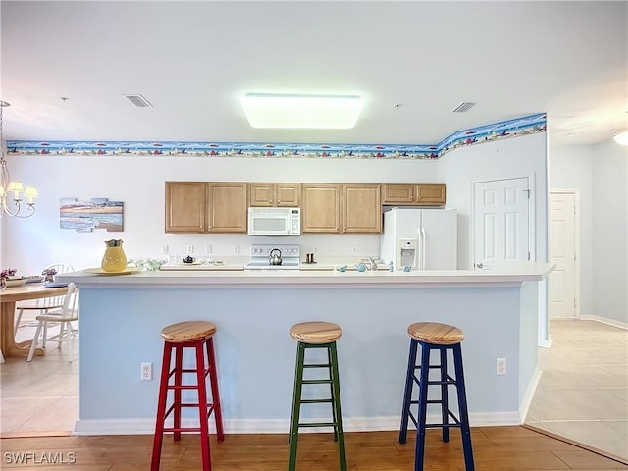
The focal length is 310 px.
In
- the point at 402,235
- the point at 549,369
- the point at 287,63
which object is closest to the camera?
the point at 287,63

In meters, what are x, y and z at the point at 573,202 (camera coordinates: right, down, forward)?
(3.97, -0.50, 4.72)

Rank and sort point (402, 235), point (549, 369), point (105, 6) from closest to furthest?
point (105, 6)
point (549, 369)
point (402, 235)

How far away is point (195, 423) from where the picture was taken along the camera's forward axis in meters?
1.98

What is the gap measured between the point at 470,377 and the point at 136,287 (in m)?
2.26

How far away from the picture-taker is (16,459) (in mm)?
1755

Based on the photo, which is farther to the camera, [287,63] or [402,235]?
[402,235]

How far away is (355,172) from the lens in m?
4.77

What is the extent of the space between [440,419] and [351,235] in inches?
118

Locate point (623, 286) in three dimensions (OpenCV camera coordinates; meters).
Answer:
(4.37, 0.71, 4.35)

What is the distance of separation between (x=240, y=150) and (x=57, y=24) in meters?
2.73

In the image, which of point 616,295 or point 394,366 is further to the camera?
point 616,295

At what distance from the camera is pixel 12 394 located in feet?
8.06

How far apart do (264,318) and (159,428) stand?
2.55ft

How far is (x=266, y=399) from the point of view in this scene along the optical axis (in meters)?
1.99

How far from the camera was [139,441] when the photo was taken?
74.9 inches

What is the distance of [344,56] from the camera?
2338 millimetres

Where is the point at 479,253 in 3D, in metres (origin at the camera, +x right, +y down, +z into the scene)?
(2.17, 0.24, 4.05)

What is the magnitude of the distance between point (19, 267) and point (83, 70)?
11.9 feet

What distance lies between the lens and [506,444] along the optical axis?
6.16 feet

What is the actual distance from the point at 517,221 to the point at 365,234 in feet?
6.29

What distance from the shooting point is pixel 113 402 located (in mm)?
1972

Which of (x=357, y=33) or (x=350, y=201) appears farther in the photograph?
(x=350, y=201)
